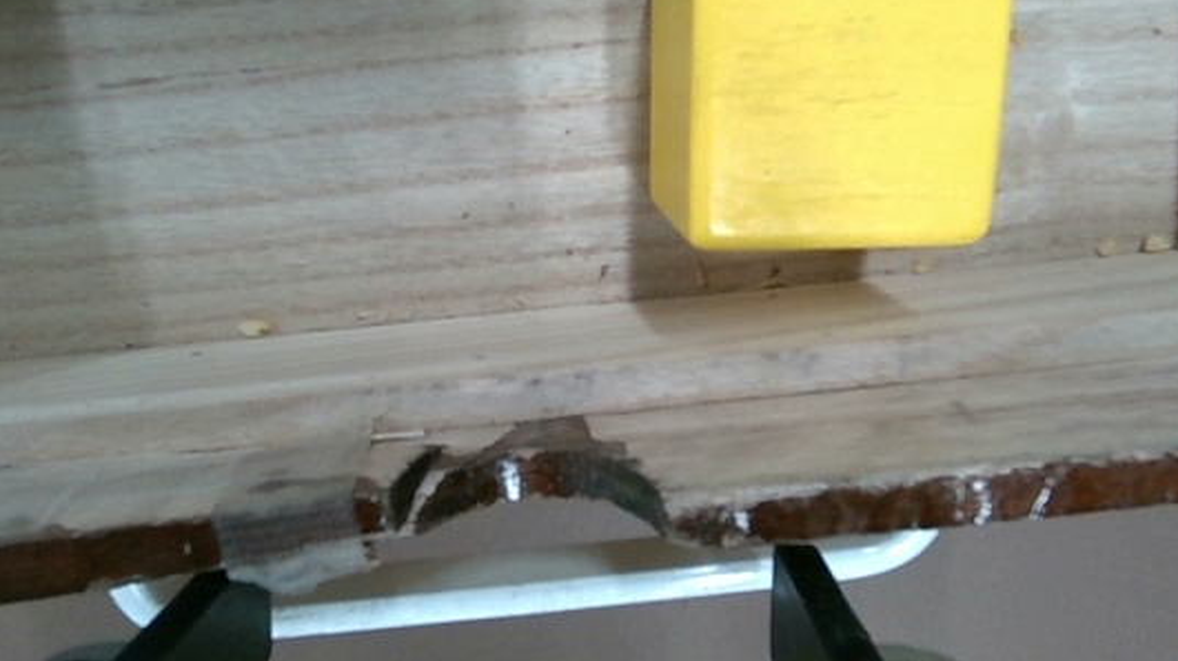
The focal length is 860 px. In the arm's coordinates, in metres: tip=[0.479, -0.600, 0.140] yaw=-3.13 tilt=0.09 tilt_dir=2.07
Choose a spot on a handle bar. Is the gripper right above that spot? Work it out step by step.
Handle bar: pixel (522, 588)
Going straight down, the gripper lands at: (522, 480)
Offset right in the image ≈ 0.000 m
Offset up in the image ≈ -0.015 m
Image right, in the arm's axes = (cos(yaw), sin(yaw)) = (cos(-3.13), sin(-3.13)) = (-1.000, -0.012)
Image up, in the arm's axes = (-sin(yaw), cos(yaw)) = (0.012, -1.000)
Move = offset right × image right + offset up × image up = 0.000 × (-1.000, -0.012) + (-0.015) × (0.012, -1.000) = (0.000, 0.015) m
Target = tip + move = (0.479, -0.600) + (0.000, 0.015) = (0.479, -0.585) m
Length of the move = √(0.000² + 0.015²) = 0.015 m
Lined up (within 0.02 m)? 0.015 < 0.02, so yes
